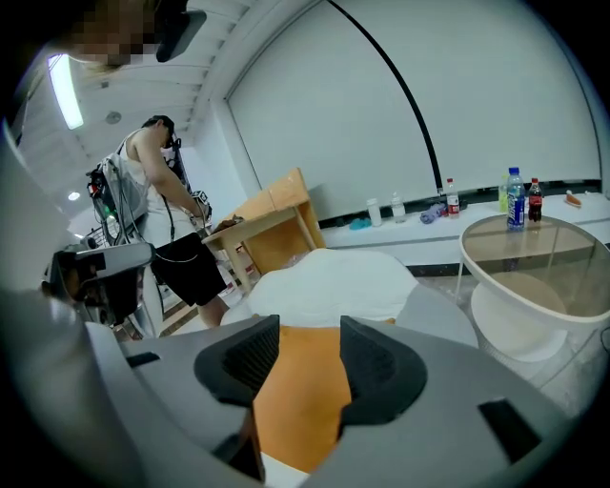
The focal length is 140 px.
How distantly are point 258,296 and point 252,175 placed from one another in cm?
159.6

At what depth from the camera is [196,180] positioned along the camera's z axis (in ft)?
8.073

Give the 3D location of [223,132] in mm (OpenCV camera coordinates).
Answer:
(-1037, -1423, 1373)

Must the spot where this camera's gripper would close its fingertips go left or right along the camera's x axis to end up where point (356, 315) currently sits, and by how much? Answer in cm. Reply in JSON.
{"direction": "right", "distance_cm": 15.5}

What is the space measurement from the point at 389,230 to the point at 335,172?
2.069ft

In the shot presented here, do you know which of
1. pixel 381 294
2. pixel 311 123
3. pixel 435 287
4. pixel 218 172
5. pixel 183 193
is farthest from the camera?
pixel 218 172

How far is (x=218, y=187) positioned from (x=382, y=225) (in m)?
2.292

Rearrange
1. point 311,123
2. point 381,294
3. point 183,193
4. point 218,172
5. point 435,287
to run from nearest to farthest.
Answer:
point 381,294 → point 183,193 → point 435,287 → point 311,123 → point 218,172

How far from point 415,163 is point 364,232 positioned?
0.584 metres

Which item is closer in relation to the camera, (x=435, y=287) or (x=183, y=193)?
(x=183, y=193)

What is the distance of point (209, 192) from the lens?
226.0cm

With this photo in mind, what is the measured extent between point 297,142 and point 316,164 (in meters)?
0.292

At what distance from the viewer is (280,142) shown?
1247mm

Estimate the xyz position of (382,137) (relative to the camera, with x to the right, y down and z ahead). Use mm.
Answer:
(514, -728, 767)

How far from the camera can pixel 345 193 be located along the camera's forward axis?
1.126 metres

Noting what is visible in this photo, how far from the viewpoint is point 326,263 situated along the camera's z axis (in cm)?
52.2

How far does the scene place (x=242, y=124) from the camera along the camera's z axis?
1403 millimetres

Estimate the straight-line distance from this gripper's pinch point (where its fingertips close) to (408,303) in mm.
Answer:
336

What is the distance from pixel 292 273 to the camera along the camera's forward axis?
0.606 meters

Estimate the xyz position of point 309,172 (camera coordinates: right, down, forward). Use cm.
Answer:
(2.6, -67.3, 123.0)

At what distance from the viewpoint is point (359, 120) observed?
790 mm

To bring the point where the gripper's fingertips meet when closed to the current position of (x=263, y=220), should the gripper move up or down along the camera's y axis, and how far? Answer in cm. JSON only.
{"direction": "up", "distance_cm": 20.4}

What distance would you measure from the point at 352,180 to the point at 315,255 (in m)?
0.799

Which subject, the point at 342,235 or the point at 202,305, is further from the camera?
the point at 342,235

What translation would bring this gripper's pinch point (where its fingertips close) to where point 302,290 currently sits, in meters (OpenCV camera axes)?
(-0.008, 0.121, 0.437)

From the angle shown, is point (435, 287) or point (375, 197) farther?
point (375, 197)

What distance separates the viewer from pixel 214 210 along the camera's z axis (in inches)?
94.94
